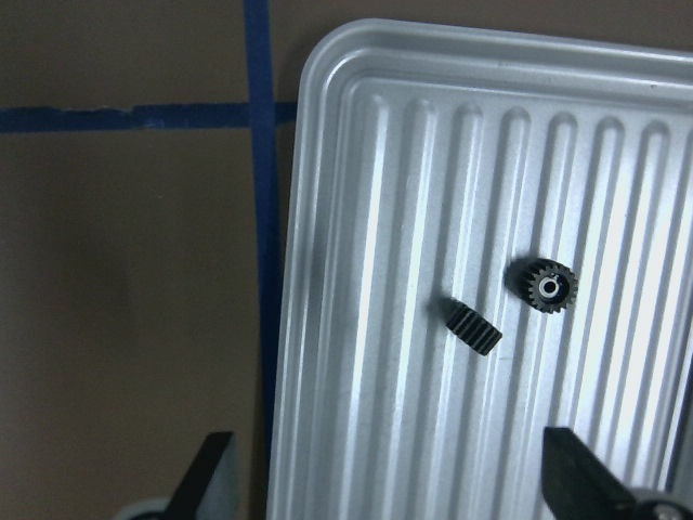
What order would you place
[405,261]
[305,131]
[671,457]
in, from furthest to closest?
[671,457], [405,261], [305,131]

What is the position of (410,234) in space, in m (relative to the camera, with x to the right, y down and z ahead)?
(0.027, -0.011, 0.215)

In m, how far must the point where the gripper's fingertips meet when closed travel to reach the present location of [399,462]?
0.079

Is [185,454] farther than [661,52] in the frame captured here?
Yes

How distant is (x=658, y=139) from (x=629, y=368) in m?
0.102

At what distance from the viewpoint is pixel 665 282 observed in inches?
8.79

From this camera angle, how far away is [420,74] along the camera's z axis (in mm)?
205

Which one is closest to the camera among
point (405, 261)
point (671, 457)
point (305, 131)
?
point (305, 131)

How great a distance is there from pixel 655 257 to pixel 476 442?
4.51 inches

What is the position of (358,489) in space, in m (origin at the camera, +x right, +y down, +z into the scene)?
(0.005, 0.105, 0.231)

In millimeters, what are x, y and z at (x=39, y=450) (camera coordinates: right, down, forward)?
(-138, 85, 224)

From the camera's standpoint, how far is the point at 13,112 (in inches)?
7.93

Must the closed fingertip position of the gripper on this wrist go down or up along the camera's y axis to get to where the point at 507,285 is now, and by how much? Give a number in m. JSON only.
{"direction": "up", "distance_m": 0.047}

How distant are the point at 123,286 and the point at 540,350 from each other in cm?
18.4

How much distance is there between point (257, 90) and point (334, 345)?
11.2cm

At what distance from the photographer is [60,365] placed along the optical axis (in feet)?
0.716

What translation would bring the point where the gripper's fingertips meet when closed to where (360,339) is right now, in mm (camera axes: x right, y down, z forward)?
(-7, -23, 61)

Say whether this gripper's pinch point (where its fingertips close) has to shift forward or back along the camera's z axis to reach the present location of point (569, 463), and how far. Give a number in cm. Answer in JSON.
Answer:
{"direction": "back", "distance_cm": 3.3}

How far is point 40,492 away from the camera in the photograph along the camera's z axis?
22.7cm

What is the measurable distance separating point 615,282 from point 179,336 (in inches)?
7.60

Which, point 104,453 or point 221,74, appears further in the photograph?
point 104,453

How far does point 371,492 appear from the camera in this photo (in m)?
0.232

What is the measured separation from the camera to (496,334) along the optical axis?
208 mm

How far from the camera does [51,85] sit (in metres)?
0.201

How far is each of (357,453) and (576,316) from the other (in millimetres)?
116

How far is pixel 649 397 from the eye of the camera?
232mm

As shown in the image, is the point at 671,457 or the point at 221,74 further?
the point at 671,457
